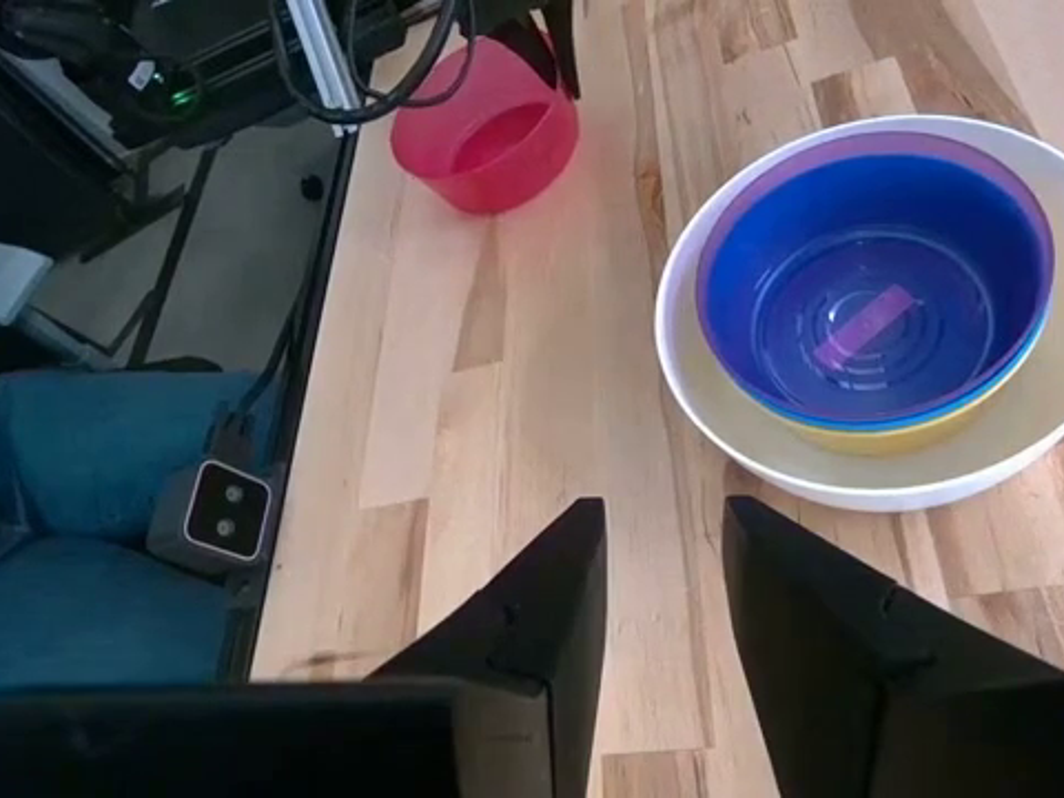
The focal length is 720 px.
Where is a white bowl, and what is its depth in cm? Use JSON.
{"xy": [1047, 397], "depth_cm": 21.6}
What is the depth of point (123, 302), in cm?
233.3
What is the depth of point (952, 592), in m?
0.252
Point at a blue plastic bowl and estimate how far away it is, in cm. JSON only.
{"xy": [881, 253], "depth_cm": 28.8}
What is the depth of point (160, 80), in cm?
66.4
